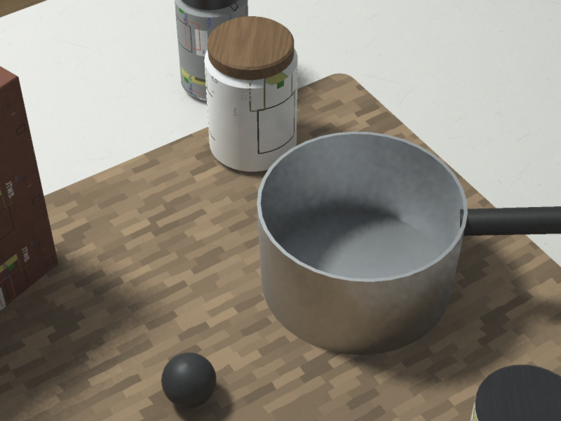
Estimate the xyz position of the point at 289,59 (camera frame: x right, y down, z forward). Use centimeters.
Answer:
(0.8, -13.3, 99.2)

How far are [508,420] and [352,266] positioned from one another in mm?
266

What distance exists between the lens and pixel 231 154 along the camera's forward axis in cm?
104.8

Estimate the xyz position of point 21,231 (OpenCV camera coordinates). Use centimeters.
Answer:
(-21.3, 1.8, 92.0)

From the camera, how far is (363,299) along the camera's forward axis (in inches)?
33.91

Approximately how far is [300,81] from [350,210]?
0.196 metres

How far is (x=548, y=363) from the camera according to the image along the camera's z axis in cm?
90.9

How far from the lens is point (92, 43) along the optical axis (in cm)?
120.5

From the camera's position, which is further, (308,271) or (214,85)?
(214,85)

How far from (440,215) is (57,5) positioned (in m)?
0.536

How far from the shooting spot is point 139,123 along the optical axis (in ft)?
3.655

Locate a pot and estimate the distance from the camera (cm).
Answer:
(369,234), 100.4 cm

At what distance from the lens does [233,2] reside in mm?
1058

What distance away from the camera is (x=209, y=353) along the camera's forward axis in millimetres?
916

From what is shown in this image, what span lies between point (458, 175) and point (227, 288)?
256 millimetres

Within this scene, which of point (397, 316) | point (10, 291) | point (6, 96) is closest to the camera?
point (6, 96)

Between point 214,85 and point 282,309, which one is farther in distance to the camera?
point 214,85

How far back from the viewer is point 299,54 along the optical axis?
1.192 metres

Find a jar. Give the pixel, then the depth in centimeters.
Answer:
(251, 92), 98.8 centimeters
